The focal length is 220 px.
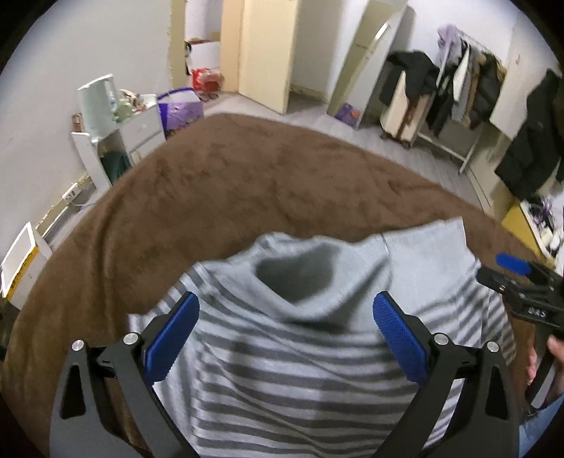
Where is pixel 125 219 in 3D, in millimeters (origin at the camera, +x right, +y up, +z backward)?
(-211, 19, -234)

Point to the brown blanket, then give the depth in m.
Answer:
[247, 190], 0.295 m

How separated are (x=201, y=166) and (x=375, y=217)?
276 mm

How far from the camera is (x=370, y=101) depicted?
1.43m

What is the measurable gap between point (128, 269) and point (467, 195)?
6.526 feet

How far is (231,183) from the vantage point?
0.30m

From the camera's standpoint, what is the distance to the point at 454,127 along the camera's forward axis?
1300mm

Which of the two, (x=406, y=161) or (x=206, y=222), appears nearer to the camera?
(x=206, y=222)

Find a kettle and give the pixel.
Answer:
(97, 102)

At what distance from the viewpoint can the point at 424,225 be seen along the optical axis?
30.3cm

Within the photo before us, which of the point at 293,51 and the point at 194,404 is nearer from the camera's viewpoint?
the point at 194,404

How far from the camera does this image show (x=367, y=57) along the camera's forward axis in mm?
1235

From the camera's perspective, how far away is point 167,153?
324 millimetres

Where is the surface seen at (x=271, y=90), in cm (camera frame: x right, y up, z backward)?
(-9.2, 115.3, -147.1)

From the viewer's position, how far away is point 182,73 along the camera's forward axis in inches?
42.51

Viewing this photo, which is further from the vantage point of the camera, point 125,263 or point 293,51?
point 293,51

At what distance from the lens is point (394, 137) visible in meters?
1.47

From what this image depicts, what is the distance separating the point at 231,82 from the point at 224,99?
0.947ft

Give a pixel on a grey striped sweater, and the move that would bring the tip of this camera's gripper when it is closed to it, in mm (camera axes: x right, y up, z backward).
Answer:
(300,370), offset (14, -74, -17)

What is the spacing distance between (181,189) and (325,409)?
30.9cm
